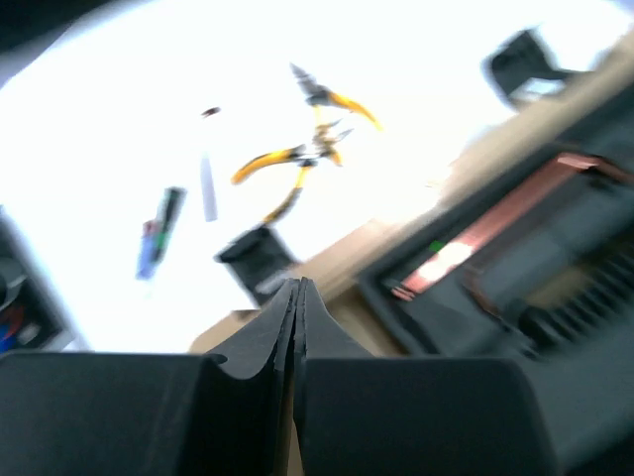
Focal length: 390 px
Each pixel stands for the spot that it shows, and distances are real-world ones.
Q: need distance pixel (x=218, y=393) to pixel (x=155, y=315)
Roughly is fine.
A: 0.49 meters
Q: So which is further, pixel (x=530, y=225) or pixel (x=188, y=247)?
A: pixel (x=188, y=247)
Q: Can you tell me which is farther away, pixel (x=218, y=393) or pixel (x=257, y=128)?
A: pixel (x=257, y=128)
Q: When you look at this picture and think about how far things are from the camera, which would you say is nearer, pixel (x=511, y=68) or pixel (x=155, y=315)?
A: pixel (x=511, y=68)
